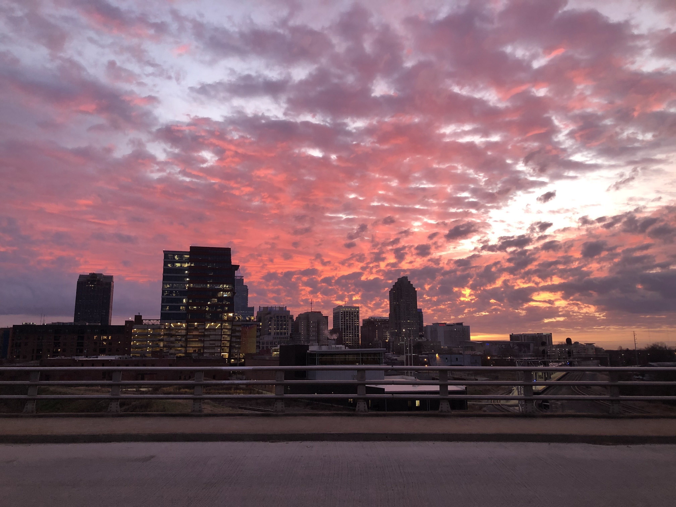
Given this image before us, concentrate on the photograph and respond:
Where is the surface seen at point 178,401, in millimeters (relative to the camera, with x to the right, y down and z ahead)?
(-13577, 12590, 37938)

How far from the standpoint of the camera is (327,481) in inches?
257

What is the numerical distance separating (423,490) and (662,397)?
6683 mm

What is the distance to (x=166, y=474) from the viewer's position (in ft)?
22.6

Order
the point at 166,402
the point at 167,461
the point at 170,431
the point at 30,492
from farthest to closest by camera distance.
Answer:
the point at 166,402
the point at 170,431
the point at 167,461
the point at 30,492

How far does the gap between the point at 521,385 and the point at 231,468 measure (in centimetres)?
699

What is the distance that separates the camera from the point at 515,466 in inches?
283

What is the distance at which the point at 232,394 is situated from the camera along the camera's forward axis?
11.3 m

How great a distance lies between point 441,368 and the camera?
404 inches

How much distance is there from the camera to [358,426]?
9.45m

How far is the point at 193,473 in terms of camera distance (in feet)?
22.7

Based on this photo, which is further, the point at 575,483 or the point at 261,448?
the point at 261,448

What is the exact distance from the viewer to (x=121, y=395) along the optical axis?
10922mm

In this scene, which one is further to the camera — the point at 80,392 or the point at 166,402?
the point at 80,392

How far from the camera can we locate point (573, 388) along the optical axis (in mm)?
50719

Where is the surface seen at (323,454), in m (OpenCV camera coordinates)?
(-0.26, 3.53, 7.83)

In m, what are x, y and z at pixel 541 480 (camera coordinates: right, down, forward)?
(3.01, 3.36, 6.59)

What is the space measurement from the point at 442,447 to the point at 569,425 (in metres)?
3.33

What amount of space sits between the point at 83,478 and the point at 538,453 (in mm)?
7525

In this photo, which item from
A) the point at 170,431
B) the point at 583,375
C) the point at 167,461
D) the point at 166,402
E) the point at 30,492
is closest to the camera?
the point at 30,492

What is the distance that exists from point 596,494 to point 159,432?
304 inches

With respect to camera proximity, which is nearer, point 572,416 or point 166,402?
point 572,416

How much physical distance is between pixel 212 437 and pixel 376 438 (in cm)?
327
